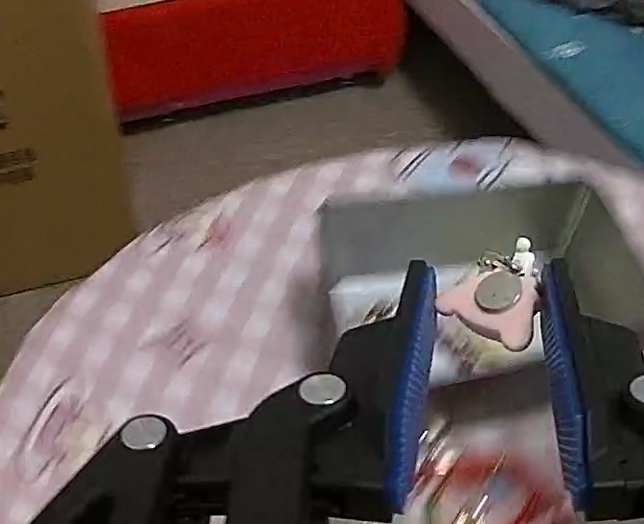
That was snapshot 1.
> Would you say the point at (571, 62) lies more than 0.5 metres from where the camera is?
yep
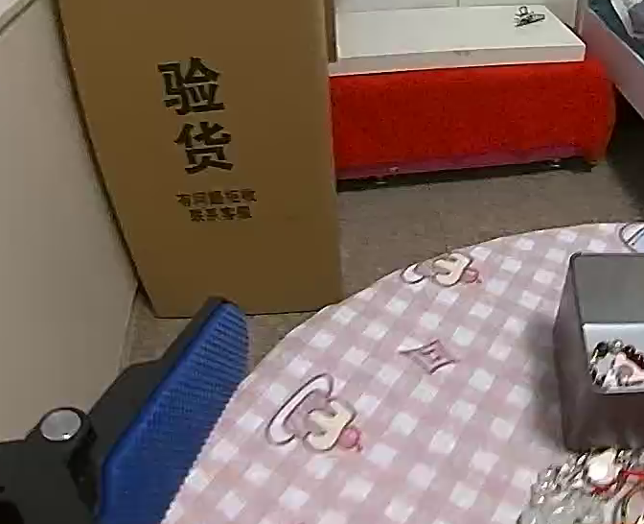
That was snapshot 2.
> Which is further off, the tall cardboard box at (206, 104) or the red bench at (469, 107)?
the red bench
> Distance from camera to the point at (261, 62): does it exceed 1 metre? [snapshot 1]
yep
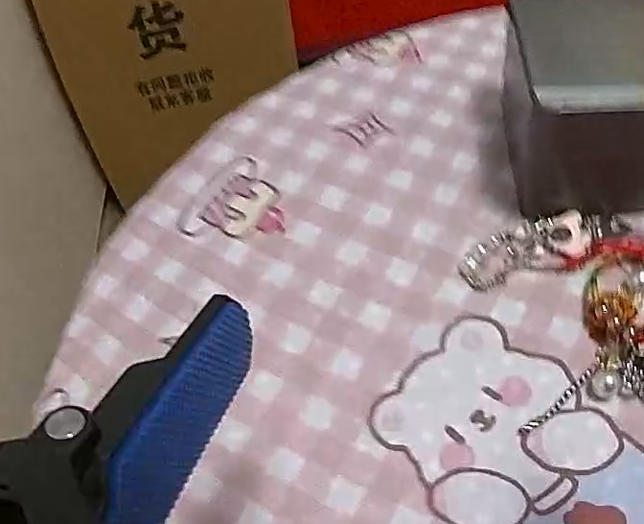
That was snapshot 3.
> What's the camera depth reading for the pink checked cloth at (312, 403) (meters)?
0.224 metres
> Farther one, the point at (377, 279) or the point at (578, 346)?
the point at (377, 279)
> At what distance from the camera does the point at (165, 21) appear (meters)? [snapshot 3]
0.925 metres
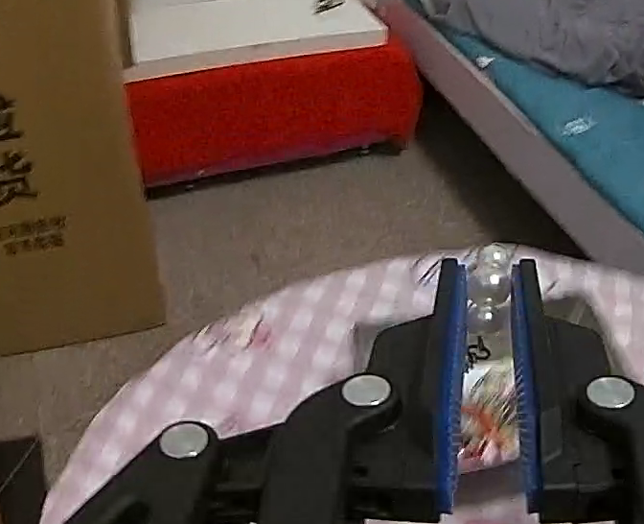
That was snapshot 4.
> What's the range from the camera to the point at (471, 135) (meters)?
1.739 metres
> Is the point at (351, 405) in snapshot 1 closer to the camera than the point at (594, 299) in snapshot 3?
yep
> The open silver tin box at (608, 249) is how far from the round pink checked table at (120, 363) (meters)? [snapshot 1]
0.252 metres
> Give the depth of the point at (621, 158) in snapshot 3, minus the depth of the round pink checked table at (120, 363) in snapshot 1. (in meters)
-0.070 metres
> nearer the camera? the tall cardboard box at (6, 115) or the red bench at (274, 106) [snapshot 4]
the tall cardboard box
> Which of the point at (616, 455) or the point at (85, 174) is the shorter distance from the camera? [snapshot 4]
the point at (616, 455)
